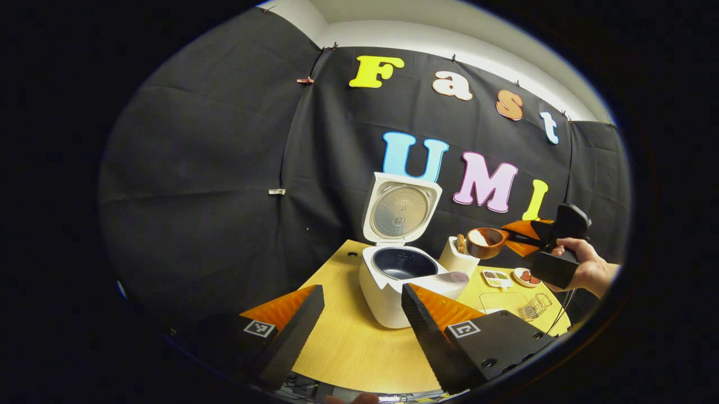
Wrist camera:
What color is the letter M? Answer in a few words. Pinkish purple
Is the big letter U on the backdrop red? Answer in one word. Blue
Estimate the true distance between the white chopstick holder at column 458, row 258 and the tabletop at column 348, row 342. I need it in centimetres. 48.6 cm
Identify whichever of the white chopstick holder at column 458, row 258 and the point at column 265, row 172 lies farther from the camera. the point at column 265, row 172
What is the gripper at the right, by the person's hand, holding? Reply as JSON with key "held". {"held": "brown bowl"}
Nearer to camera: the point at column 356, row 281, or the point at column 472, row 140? the point at column 356, row 281
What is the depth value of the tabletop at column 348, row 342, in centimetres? 30.3 cm
